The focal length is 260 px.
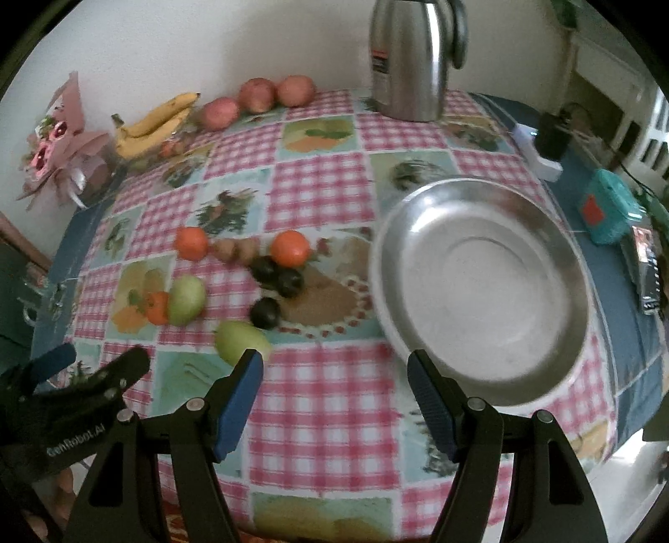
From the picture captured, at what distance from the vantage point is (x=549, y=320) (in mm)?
183

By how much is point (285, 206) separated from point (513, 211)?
0.854 ft

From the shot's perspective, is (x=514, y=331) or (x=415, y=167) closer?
(x=514, y=331)

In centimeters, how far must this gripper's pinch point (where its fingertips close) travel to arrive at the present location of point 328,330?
8.6

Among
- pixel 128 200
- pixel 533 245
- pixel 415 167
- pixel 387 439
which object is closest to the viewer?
pixel 387 439

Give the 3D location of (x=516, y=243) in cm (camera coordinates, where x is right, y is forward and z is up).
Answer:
(19.7, 22.1, 4.7)

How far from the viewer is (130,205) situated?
0.349 metres

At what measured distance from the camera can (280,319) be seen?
0.225m

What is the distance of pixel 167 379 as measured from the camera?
0.689 feet

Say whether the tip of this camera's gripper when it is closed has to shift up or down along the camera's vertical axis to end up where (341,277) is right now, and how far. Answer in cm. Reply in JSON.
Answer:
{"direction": "up", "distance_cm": 4.5}

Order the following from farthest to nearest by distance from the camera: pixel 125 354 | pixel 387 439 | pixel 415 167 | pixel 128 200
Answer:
1. pixel 128 200
2. pixel 415 167
3. pixel 387 439
4. pixel 125 354

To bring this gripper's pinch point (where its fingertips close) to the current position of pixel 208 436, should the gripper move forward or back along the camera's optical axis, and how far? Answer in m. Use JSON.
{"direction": "back", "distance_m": 0.067}

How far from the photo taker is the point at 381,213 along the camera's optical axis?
25.9 centimetres

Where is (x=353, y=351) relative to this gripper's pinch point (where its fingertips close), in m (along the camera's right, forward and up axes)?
(0.016, 0.076, -0.016)

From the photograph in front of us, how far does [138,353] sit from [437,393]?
0.157 m

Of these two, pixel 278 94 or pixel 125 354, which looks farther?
pixel 278 94

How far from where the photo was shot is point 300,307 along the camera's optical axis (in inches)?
8.96

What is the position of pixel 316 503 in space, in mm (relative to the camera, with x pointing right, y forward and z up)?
(-13, 147, -170)

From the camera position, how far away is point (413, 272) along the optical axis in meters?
0.225

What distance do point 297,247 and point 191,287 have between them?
10.9 cm

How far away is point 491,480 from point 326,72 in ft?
1.907

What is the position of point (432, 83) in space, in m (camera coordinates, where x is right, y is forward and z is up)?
(0.147, 0.271, 0.304)

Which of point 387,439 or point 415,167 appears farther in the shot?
point 415,167

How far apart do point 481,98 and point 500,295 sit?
0.461 meters

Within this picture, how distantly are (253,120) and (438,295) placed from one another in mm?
443

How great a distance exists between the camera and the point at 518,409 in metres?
0.134

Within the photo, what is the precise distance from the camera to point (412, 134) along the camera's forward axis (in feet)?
1.026
